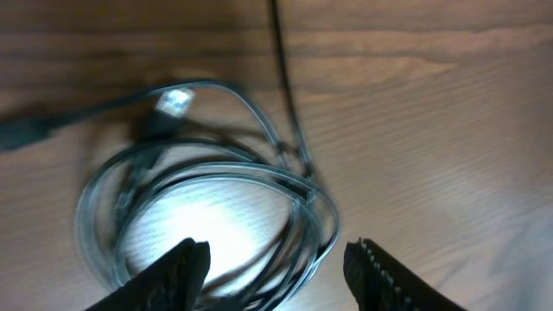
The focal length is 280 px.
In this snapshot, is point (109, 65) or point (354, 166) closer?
point (109, 65)

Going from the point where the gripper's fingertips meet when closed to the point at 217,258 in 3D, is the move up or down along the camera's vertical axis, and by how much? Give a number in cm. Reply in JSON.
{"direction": "down", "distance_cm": 2.8}

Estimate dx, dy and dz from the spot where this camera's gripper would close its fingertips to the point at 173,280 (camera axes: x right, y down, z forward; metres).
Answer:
(-0.026, -0.001, -0.023)

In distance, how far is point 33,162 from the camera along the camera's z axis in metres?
0.12

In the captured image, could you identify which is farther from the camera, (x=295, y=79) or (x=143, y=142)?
(x=295, y=79)

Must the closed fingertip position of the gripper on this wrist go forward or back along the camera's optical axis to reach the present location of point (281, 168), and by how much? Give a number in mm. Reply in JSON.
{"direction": "forward", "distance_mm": 72}

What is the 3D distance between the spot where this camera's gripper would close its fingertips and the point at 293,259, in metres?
0.10

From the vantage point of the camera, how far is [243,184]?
16.1 cm

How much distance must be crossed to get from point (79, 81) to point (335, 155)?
14.0cm

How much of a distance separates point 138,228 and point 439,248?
240mm

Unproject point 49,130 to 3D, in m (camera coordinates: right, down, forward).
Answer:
(-0.099, -0.011, 0.121)

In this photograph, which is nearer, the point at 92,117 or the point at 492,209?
the point at 92,117

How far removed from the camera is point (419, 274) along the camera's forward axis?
24.4cm

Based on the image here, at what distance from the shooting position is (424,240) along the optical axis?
23.5 cm

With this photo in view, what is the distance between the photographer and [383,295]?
2.84 inches

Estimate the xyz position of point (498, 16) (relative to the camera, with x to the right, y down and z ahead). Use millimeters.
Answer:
(158, -100, 200)

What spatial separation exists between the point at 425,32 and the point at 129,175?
0.20m

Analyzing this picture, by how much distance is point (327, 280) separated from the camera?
0.672 feet

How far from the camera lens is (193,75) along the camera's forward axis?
136 mm

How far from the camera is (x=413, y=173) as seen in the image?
8.23 inches

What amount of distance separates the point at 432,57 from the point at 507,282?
28.3 cm

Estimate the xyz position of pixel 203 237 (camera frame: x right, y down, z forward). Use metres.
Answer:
(-0.043, 0.046, 0.160)

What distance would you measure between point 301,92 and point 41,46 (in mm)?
119

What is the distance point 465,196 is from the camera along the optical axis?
240 millimetres

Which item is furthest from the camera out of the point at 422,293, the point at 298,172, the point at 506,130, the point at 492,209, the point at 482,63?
the point at 492,209

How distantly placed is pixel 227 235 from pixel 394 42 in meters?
0.16

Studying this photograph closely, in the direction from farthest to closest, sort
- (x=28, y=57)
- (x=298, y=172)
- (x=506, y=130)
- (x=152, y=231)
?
1. (x=506, y=130)
2. (x=298, y=172)
3. (x=152, y=231)
4. (x=28, y=57)
